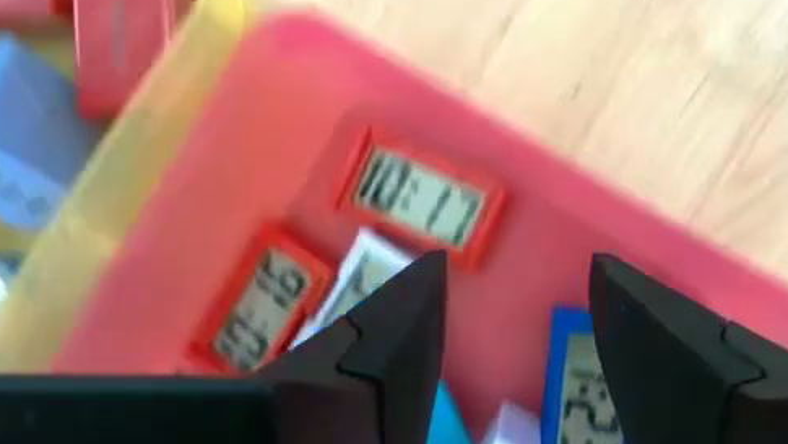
If the light blue block at (20, 139) tows the red clock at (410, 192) behind it, which way is the pair heading in the image, left or right?
1: left
2: right
1
If the image is given a quarter turn counterclockwise, would the light blue block at (20, 139) end up above or below the red clock?
1: above
2: below
2
